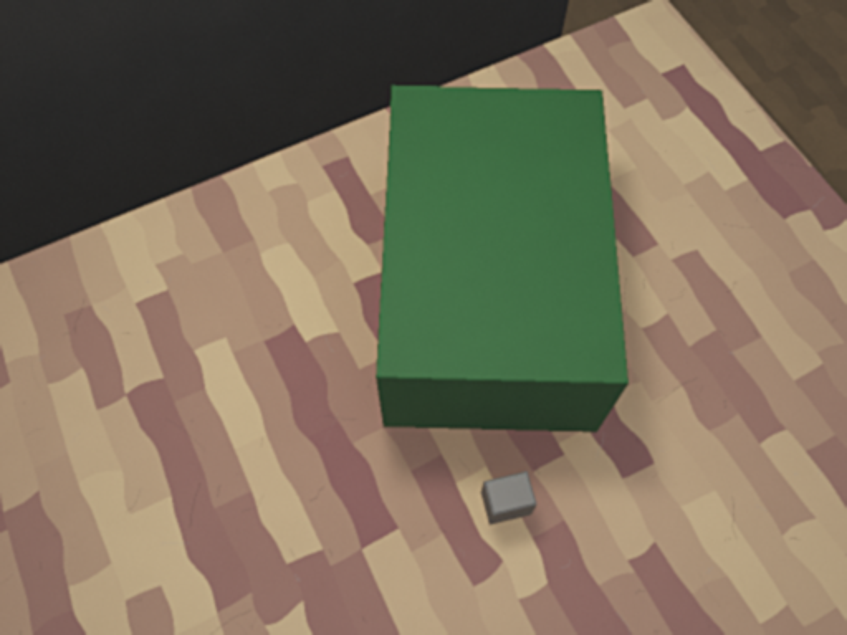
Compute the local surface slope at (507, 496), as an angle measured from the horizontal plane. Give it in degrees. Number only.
0
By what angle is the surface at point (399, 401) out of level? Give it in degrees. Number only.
90
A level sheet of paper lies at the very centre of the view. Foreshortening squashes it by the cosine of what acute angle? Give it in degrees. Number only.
25
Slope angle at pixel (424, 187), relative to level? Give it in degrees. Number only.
0
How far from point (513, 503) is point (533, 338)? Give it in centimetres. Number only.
11.4
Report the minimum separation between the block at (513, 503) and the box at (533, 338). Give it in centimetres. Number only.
3.9
